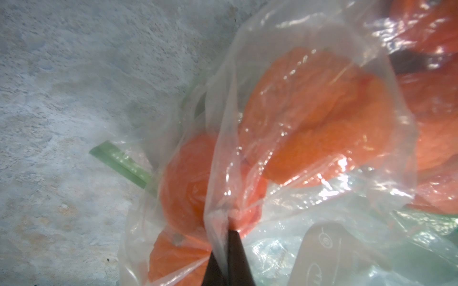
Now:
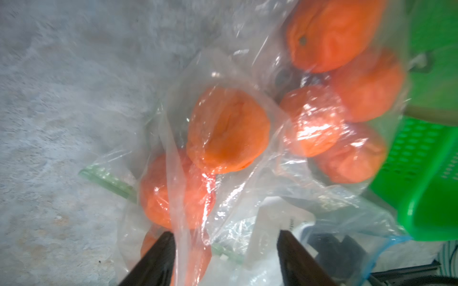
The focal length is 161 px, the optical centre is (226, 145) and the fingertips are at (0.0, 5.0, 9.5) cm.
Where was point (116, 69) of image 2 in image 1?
[149, 19]
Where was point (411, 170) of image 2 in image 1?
out of view
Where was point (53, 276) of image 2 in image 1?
[55, 269]
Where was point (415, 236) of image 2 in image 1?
out of view
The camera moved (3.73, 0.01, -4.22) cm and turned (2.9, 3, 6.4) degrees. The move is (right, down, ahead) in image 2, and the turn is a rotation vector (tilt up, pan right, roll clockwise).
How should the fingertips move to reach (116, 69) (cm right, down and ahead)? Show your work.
Same point in image 1: (149, 19)
Lens distortion: small
Without the rotation = (149, 19) rotated by (-2.9, -3, -6.4) degrees = (128, 38)
Shift in y = 38 - 69 = -31 px
Pixels from centre = 38 - 145 = -107 px
Depth = (focal length * move down - pixels from centre * move ahead) / shift = (161 * 0.01 - (-107) * (-4.22)) / (-31) = (1.61 - 451.54) / (-31) = -449.93 / (-31) = 14.5 cm
Right of the camera: about -9.9 cm
Down from the camera: about -6.5 cm
From the fingertips = (right, down, depth) - fingertips = (-9.9, -6.5, 14.5) - (0.0, 5.0, 9.5) = (-9.9, -11.5, 5.0) cm
Between the fingers? no
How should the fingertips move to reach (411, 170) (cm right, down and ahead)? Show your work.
Same point in image 1: out of view, so can't triangulate
Depth: about 18.2 cm
Right of the camera: about 21.1 cm
Down from the camera: about 2.6 cm
From the fingertips = (right, down, depth) - fingertips = (21.1, 2.6, 18.2) - (0.0, 5.0, 9.5) = (21.1, -2.4, 8.7) cm
Between the fingers? no
